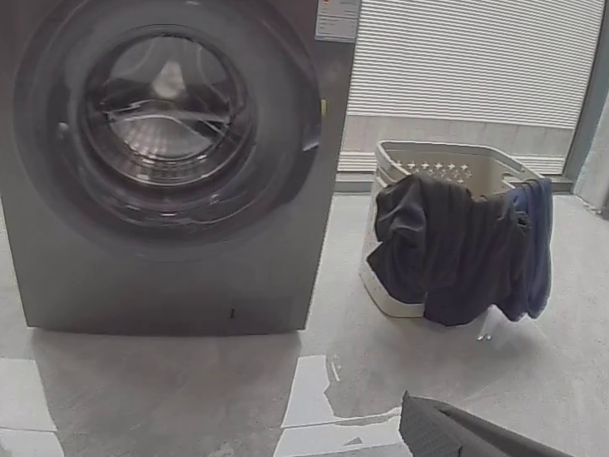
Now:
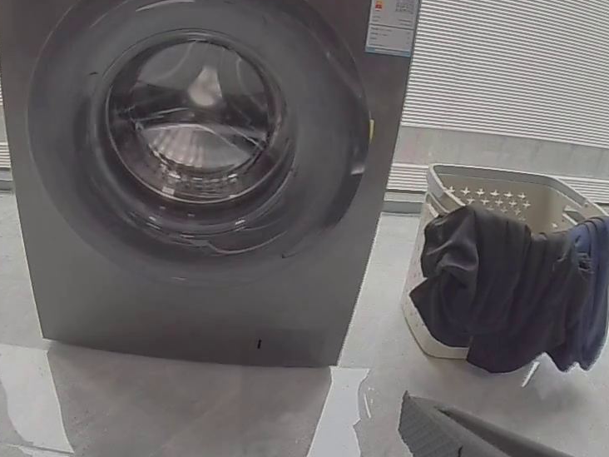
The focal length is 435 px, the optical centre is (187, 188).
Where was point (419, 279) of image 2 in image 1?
[374, 245]
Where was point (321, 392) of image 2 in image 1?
[292, 354]
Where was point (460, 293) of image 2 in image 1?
[411, 252]
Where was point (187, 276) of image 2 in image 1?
[163, 254]
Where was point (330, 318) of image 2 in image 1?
[295, 285]
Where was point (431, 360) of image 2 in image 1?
[391, 319]
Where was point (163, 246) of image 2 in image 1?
[139, 227]
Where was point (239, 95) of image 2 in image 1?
[200, 85]
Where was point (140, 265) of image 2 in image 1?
[118, 246]
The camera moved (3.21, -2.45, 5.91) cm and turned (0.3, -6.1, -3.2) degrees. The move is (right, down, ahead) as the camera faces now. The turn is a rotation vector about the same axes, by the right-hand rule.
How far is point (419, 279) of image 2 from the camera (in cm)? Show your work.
Match in image 1: (374, 245)
Lens distortion: too large to triangulate
Depth ≈ 84.1 cm
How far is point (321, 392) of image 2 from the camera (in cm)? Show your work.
Match in image 1: (292, 354)
Lens distortion: too large to triangulate
Depth ≈ 74.5 cm
